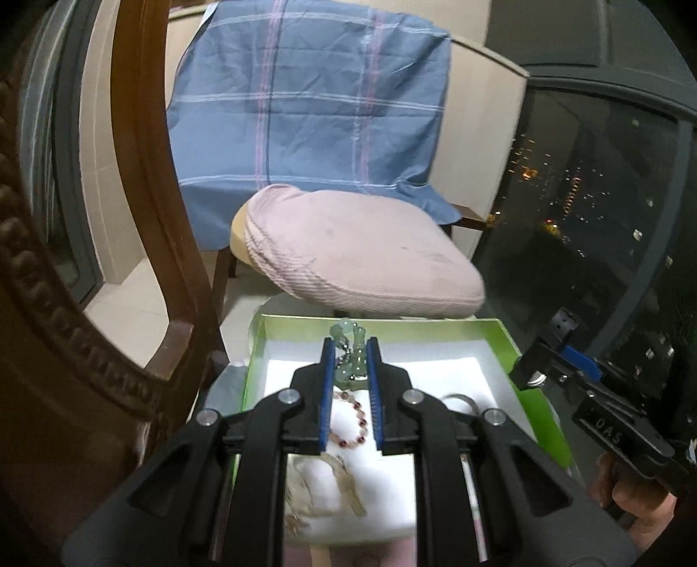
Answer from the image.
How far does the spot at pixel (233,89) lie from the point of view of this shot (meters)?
That's 0.640 meters.
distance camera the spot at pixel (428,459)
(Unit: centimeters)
Looks like 4.9 centimeters.
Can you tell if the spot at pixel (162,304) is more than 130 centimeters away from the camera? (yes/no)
no
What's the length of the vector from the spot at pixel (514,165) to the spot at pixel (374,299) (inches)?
The distance is about 40.9 inches.
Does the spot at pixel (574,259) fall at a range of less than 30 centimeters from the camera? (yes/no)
no
